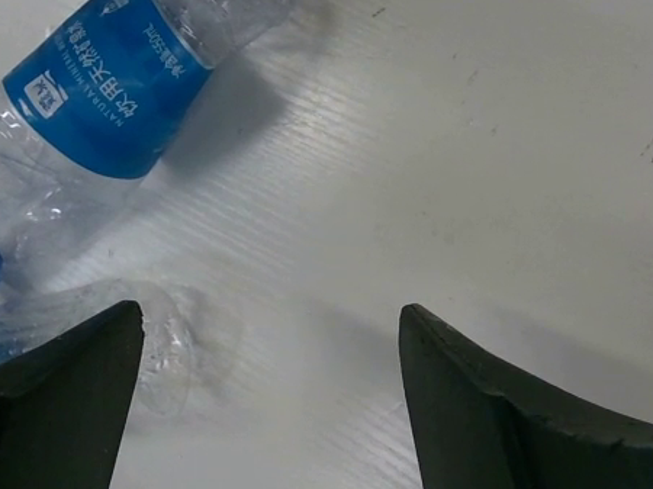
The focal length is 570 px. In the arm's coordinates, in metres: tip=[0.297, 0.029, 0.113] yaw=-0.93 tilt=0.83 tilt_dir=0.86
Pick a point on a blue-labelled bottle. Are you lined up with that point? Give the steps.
Blue-labelled bottle: at (39, 163)
Where the gripper would land if lowered vertically: (331, 272)
Gap right in the image: about -0.105 m
Gap up in the image: about 0.045 m
Image right, in the arm's axes = (cos(yaw), sin(yaw)) = (cos(-0.93), sin(-0.93)) = (0.598, -0.802)
Image up, in the arm's axes = (-sin(yaw), cos(yaw)) = (0.802, 0.598)
Move = gap right * image right + gap up * image up = -0.105 * (0.598, -0.802) + 0.045 * (0.802, 0.598) = (-0.027, 0.111) m
Target = tip + move = (0.297, 0.029) + (-0.027, 0.111) = (0.270, 0.140) m
Distance to move = sqrt((-0.027)^2 + 0.111^2) = 0.114 m
Lined up (within 0.02 m)? 0.114 >= 0.02, so no
